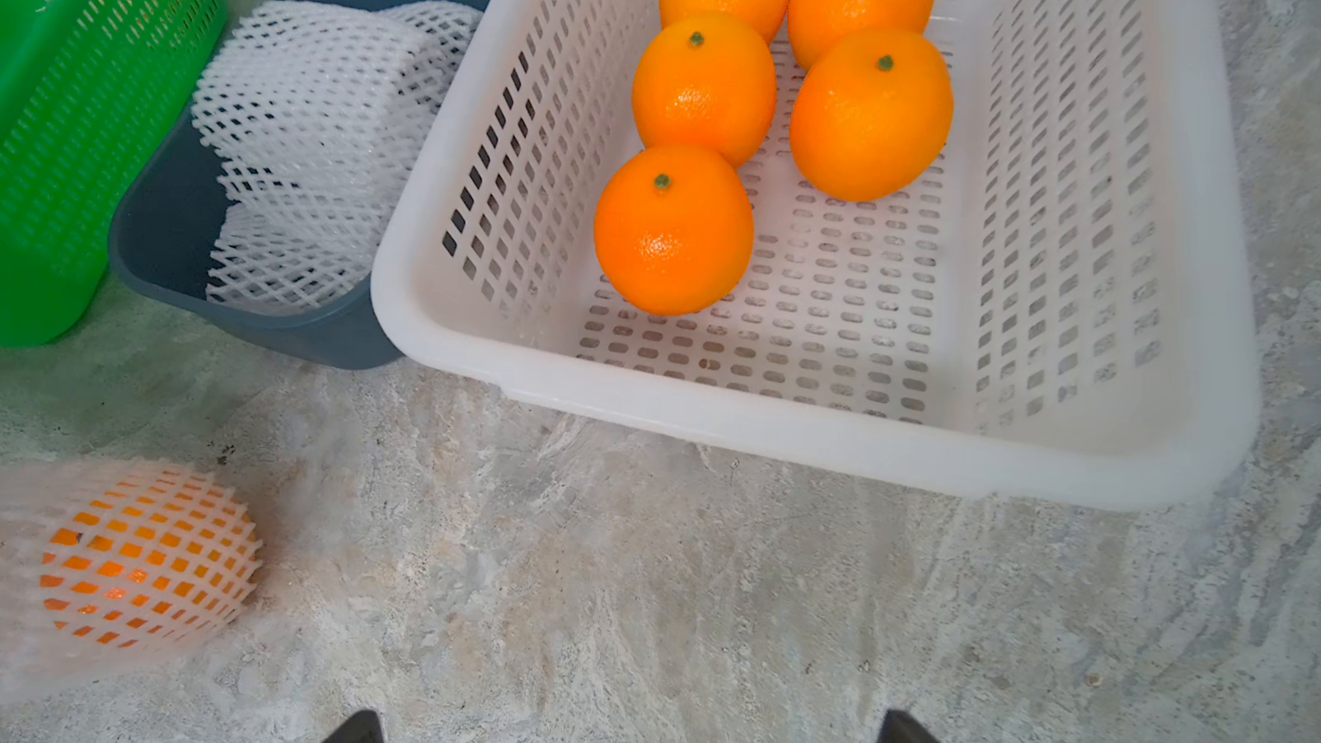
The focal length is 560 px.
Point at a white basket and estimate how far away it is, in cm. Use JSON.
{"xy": [797, 444], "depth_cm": 16.1}
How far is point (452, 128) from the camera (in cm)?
21.9
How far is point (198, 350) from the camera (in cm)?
33.4
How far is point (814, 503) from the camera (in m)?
0.255
